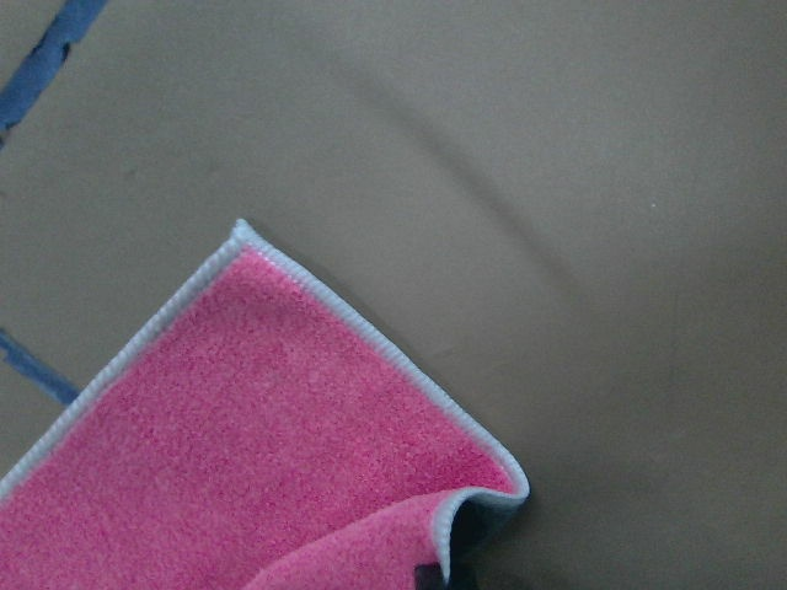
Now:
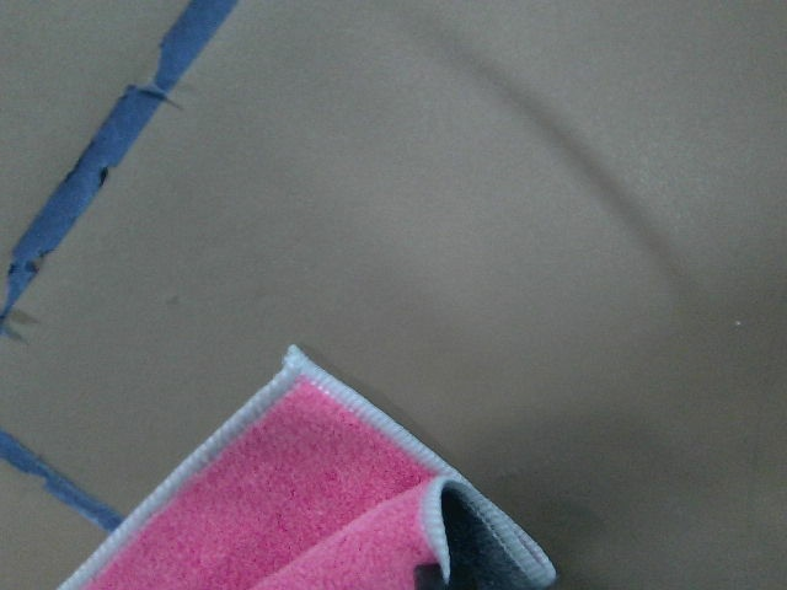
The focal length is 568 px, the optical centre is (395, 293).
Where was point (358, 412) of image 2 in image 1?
[301, 282]
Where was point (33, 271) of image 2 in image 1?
[1, 143]
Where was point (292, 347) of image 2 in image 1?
[240, 220]
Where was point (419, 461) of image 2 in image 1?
[360, 334]
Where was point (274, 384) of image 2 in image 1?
[223, 251]
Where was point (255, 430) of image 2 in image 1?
[204, 299]
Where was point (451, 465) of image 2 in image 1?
[390, 339]
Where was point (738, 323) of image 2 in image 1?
[650, 204]
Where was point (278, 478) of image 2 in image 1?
[227, 350]
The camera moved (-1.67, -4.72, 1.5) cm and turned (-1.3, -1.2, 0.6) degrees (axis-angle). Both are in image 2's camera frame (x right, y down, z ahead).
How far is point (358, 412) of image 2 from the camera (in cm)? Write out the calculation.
Match in image 1: (301, 282)
Lens distortion: small
With the camera's turn undone = (301, 282) rotated by (1.3, 1.2, -0.6) degrees = (313, 270)
Parallax in y = 270 - 412 = -142 px
Pixels from centre = 270 - 293 = -23 px
Depth = (focal length * move down - pixels from centre * move ahead) / parallax = (568 * (-4.72) - (-23) * 1.5) / (-142) = (-2680.96 - (-34.5)) / (-142) = -2646.46 / (-142) = 18.6 cm
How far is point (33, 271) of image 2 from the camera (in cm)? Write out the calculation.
Match in image 1: (1, 143)
Lens distortion: small
With the camera's turn undone = (1, 143) rotated by (1.3, 1.2, -0.6) degrees = (14, 135)
Parallax in y = 135 - 271 = -136 px
Pixels from centre = 135 - 293 = -158 px
Depth = (focal length * move down - pixels from centre * move ahead) / parallax = (568 * (-4.72) - (-158) * 1.5) / (-136) = (-2680.96 - (-237)) / (-136) = -2443.96 / (-136) = 18.0 cm
